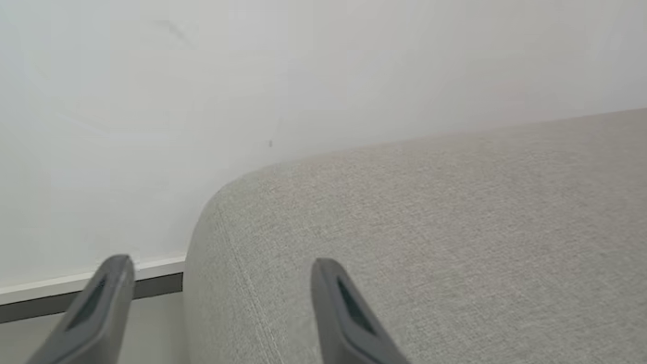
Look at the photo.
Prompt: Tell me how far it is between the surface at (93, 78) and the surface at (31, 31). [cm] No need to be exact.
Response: About 9 cm

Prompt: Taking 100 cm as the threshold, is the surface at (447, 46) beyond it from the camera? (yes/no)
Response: No

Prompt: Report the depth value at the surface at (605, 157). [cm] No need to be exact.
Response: About 41 cm

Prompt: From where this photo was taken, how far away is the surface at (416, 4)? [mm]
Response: About 685 mm

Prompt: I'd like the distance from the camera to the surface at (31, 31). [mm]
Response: About 502 mm

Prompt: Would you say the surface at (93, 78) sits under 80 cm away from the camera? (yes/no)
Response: Yes

